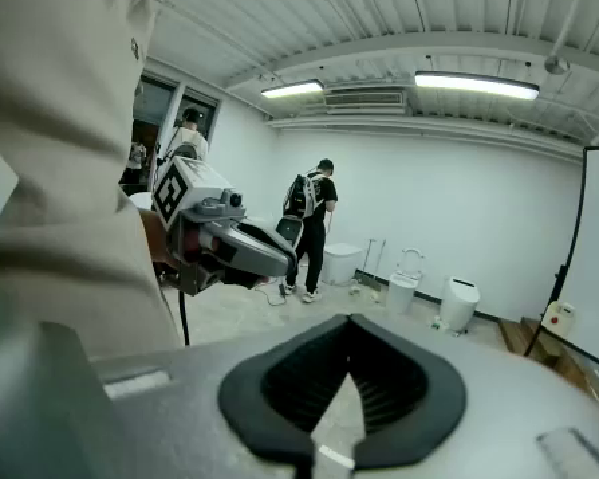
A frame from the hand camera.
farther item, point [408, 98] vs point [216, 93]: point [216, 93]
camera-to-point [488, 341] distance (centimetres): 158
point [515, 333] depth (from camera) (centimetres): 149
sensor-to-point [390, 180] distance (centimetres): 287
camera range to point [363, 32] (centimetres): 131
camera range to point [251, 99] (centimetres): 356
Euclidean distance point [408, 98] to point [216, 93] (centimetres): 348
